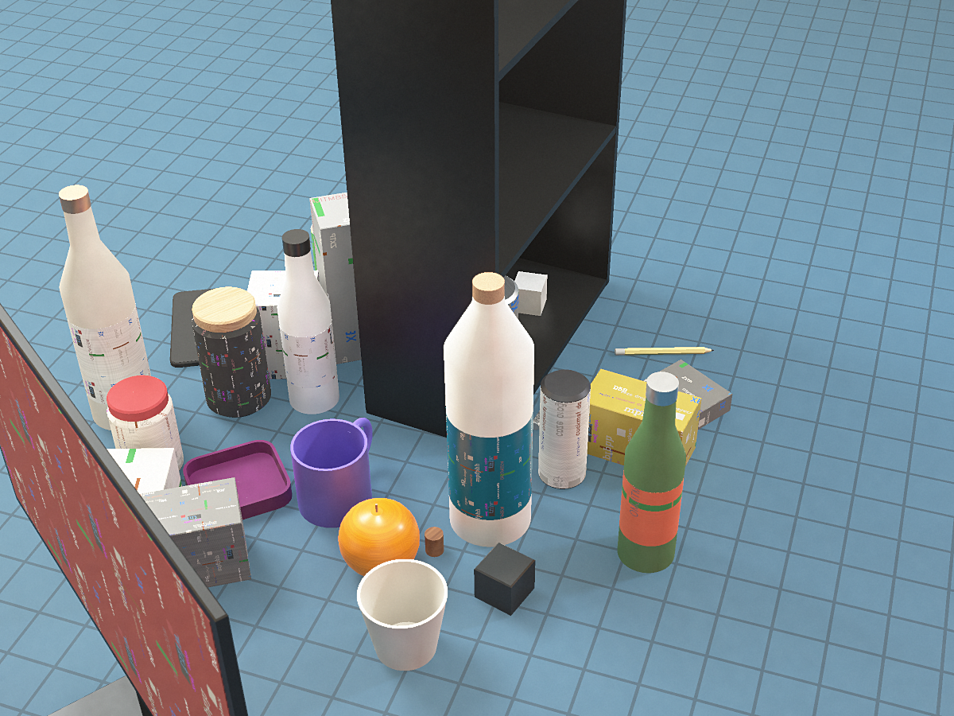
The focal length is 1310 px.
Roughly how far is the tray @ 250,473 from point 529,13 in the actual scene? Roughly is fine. 0.6 metres
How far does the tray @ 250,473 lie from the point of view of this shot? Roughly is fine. 1.5 metres
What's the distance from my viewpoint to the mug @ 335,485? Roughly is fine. 1.4 metres
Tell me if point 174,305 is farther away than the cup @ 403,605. yes
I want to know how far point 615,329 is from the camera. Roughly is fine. 1.7 metres
